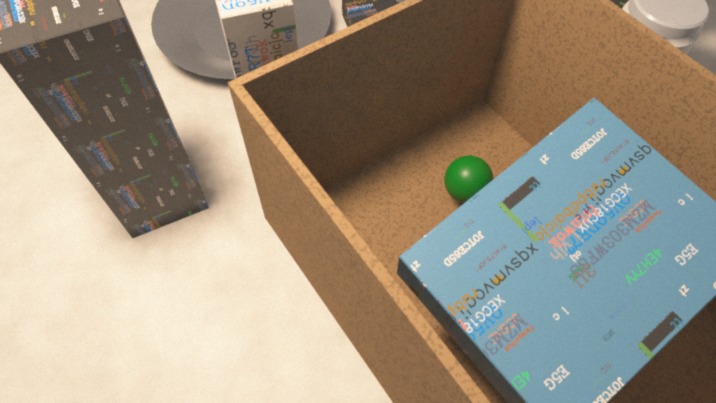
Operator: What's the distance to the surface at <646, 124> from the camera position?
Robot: The camera is 39.4 centimetres from the surface at <646, 124>.
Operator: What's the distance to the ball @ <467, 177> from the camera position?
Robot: The camera is 45.0 centimetres from the ball @ <467, 177>.
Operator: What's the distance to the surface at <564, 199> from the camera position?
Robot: The camera is 32.1 centimetres from the surface at <564, 199>.
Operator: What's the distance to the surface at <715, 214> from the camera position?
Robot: The camera is 31.4 centimetres from the surface at <715, 214>.
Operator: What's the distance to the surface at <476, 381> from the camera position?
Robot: The camera is 40.1 centimetres from the surface at <476, 381>.
